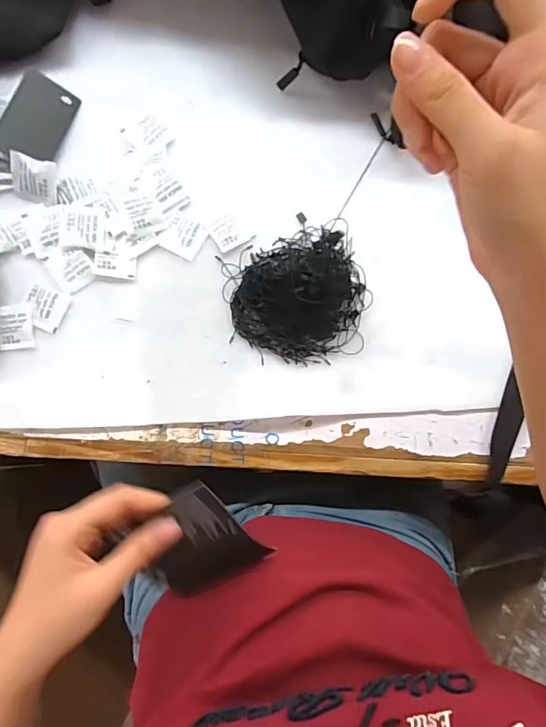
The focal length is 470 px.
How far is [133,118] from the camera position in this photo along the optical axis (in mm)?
501

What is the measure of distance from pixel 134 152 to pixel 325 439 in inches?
13.35

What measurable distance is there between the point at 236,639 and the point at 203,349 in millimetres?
255

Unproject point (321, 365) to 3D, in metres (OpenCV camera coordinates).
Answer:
(0.047, 0.003, 0.448)

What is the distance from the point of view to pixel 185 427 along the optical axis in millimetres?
446

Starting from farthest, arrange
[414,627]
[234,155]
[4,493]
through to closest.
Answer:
[4,493]
[234,155]
[414,627]

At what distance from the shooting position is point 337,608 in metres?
0.313

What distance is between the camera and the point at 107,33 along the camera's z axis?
1.717 feet

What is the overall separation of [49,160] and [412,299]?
0.373 metres

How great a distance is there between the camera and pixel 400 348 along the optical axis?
0.453 metres

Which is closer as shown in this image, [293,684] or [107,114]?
[293,684]

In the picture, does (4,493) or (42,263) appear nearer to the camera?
(42,263)

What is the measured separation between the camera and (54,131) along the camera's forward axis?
0.490m

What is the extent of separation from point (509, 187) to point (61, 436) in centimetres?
41.4

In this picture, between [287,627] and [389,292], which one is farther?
[389,292]

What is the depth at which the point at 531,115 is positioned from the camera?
0.192 meters

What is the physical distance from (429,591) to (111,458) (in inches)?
11.97

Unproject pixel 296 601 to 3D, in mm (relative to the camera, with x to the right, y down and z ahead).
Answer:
(17, 173, 321)

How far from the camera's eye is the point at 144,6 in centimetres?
53.2

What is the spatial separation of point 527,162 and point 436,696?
0.831ft

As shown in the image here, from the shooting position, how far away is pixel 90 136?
494 mm

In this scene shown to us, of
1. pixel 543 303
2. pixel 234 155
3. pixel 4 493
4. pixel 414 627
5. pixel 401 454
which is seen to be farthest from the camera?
pixel 4 493

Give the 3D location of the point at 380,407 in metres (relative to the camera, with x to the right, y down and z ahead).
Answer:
(0.104, 0.044, 0.447)
